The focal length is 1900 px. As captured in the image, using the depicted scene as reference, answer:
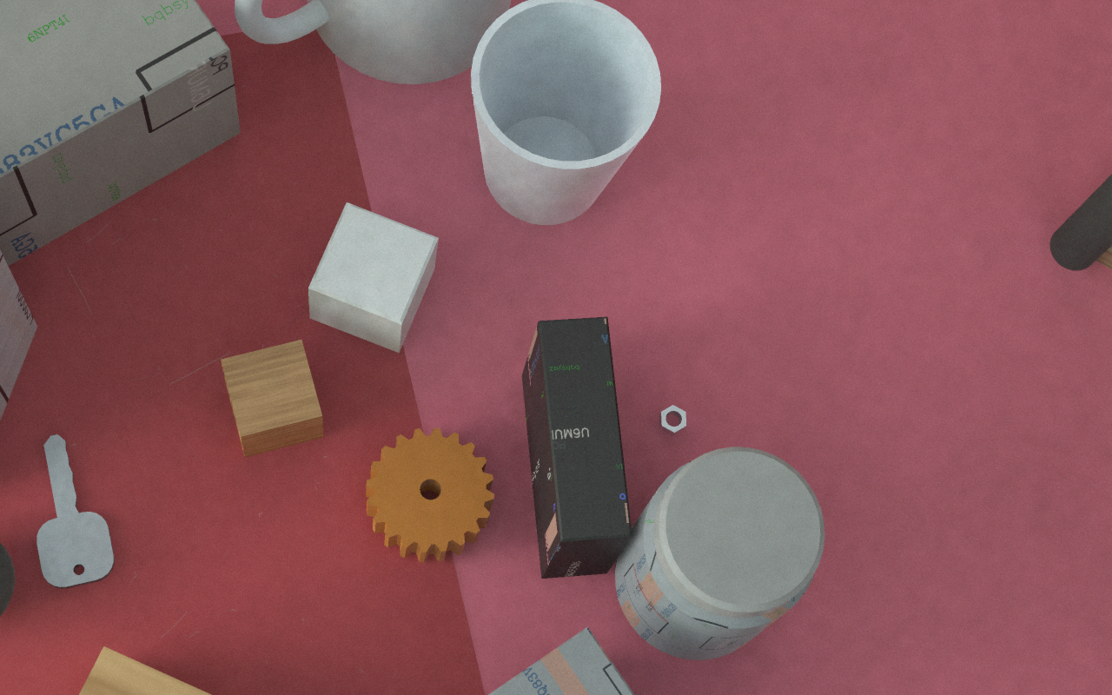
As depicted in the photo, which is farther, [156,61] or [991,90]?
[991,90]

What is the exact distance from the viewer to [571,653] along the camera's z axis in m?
0.64

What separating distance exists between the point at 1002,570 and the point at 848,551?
0.199ft

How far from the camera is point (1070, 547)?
0.74 meters

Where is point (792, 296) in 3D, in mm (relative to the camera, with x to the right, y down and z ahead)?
(94, -20, 759)

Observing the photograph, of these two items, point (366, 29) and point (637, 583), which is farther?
point (366, 29)

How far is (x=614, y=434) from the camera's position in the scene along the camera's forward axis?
2.172 ft

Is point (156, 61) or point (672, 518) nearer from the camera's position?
point (672, 518)

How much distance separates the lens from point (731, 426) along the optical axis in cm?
73.9

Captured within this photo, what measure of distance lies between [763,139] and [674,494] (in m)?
0.21

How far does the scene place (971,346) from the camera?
29.93 inches

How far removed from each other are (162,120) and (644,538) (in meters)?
0.24

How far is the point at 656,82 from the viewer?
2.266 feet

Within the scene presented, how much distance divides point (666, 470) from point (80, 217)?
245mm

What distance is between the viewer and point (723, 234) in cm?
76.4

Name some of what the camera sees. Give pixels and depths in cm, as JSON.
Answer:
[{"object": "cup", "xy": [560, 104], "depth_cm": 75.8}, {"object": "cube", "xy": [273, 398], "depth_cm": 69.2}]

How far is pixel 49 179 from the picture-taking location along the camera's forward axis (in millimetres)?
685

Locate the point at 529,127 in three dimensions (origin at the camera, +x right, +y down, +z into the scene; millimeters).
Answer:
(-11, -88, 765)
